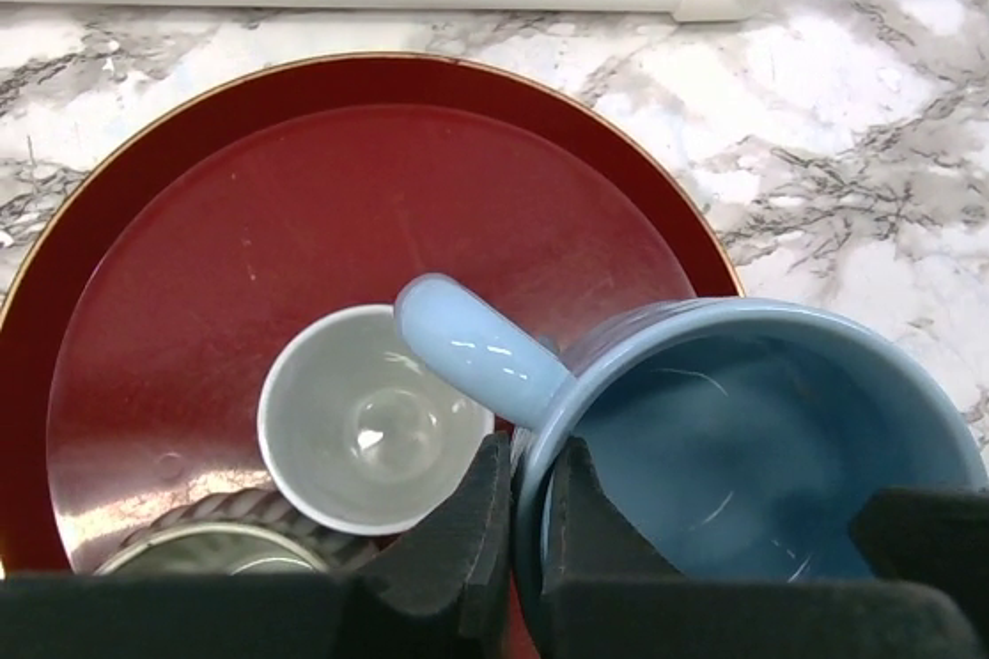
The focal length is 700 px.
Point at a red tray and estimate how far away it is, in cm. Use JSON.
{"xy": [293, 195], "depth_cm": 30.1}
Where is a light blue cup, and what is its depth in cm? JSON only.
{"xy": [741, 422], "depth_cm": 16.9}
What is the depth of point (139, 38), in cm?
30.3
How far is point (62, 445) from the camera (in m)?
0.270
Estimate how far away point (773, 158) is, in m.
0.351
